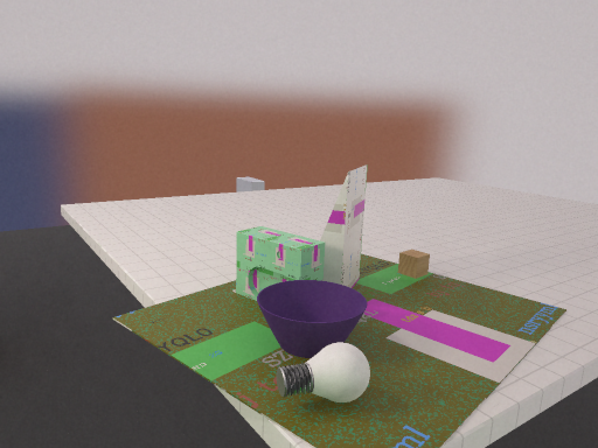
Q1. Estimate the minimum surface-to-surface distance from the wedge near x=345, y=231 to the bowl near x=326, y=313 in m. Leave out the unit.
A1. 0.062

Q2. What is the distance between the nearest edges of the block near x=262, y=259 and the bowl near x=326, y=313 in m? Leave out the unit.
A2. 0.006

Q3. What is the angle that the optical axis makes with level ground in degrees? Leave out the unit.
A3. 13

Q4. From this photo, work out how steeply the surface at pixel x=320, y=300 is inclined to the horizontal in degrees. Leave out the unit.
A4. 64

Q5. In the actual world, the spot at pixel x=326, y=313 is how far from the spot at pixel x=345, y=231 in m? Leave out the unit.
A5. 0.116

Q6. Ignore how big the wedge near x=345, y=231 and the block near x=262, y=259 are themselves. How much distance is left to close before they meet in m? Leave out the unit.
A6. 0.006

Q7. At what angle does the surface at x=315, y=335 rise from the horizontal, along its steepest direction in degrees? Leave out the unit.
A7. 64

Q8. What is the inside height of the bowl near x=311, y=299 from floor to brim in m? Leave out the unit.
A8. 0.046

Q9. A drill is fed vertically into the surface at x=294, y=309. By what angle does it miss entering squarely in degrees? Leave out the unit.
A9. 63

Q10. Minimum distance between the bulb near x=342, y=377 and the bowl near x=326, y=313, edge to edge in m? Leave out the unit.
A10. 0.026

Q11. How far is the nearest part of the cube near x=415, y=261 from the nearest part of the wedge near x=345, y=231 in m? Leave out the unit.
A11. 0.079

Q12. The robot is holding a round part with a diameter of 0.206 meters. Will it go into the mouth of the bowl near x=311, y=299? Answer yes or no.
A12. no

